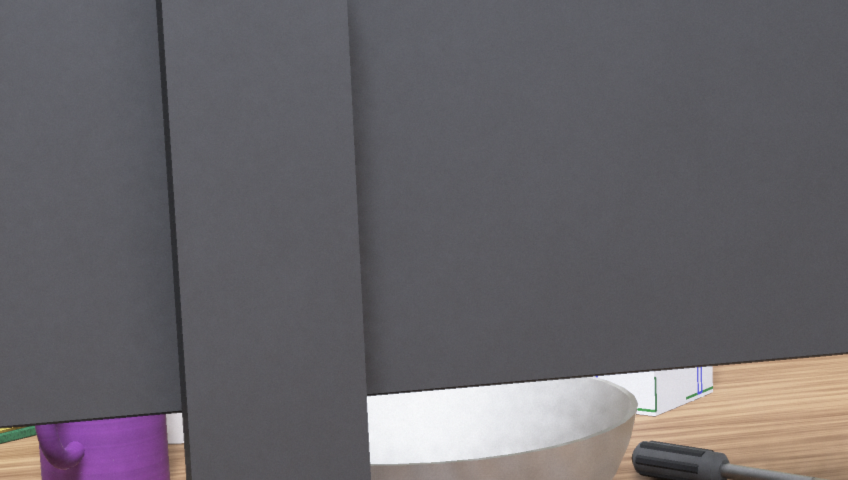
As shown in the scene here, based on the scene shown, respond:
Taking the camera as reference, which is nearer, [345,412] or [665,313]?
[345,412]

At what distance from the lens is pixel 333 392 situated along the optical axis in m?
0.647

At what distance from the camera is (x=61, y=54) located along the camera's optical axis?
0.643m

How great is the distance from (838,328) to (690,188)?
7.1 centimetres

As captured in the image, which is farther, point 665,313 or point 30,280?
point 665,313

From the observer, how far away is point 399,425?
102.4 centimetres

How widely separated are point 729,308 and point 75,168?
0.218 m

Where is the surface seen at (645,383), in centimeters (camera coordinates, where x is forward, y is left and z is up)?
(118.6, -12.4, -8.0)

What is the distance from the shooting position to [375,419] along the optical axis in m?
1.023

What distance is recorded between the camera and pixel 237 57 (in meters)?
0.627

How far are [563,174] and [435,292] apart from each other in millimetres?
56

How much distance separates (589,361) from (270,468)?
4.48 inches

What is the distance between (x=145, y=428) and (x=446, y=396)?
0.156m

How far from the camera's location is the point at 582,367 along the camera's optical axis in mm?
689

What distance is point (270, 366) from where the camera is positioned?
64.2 cm

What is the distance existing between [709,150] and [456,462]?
209mm

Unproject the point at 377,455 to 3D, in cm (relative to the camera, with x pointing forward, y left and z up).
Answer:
(101.5, 2.2, -10.4)

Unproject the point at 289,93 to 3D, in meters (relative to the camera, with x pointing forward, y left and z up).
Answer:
(0.632, 0.040, 0.044)

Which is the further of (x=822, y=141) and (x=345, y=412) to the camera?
(x=822, y=141)

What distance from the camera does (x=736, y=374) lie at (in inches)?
50.62

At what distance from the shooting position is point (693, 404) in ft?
3.977
